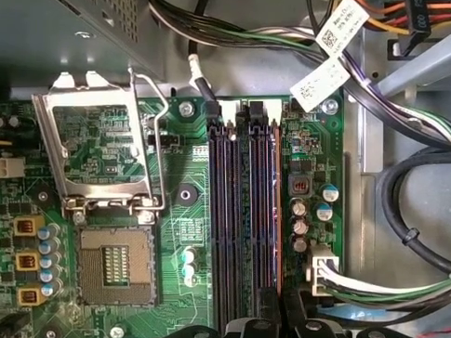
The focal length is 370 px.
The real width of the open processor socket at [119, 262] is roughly 0.04 metres.
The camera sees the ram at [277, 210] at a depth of 0.18 metres.
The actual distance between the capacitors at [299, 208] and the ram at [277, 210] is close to 0.01 metres.
